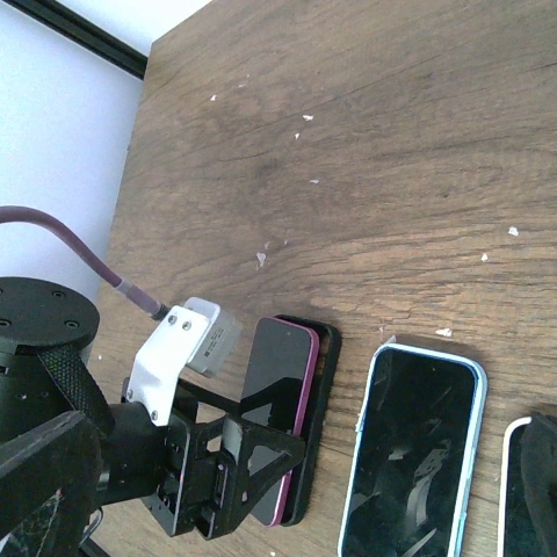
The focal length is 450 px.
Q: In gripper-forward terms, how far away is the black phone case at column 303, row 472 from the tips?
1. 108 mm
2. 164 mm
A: 2
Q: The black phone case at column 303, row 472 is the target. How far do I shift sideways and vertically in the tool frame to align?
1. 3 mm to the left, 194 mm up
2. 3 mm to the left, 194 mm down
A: 2
